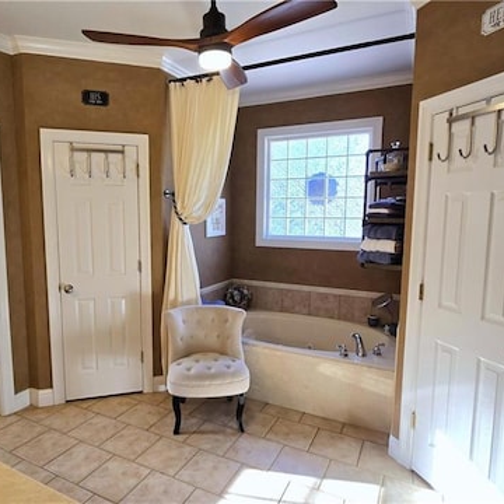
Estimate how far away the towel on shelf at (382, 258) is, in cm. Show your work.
Edge pixels: (357, 257), (401, 259)
Actual size ≈ 31.6 cm
Apparent size = √((401 - 357)² + (259 - 257)²) = 44 px
Focal length ≈ 390 px
Depth = focal length × actual size / apparent size = 390 × 31.6 / 44 = 280.1 cm
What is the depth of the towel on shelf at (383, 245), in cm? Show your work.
Edge pixels: (360, 244), (401, 247)
Actual size ≈ 28.6 cm
Apparent size = √((401 - 360)² + (247 - 244)²) = 41 px
Depth = focal length × actual size / apparent size = 390 × 28.6 / 41 = 272.0 cm
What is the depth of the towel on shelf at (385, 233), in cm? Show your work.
Edge pixels: (362, 231), (403, 233)
Actual size ≈ 29.2 cm
Apparent size = √((403 - 362)² + (233 - 231)²) = 41 px
Depth = focal length × actual size / apparent size = 390 × 29.2 / 41 = 277.8 cm
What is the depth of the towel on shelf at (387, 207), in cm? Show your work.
Edge pixels: (366, 208), (405, 208)
Actual size ≈ 27.7 cm
Apparent size = 405 - 366 = 39 px
Depth = focal length × actual size / apparent size = 390 × 27.7 / 39 = 277.0 cm
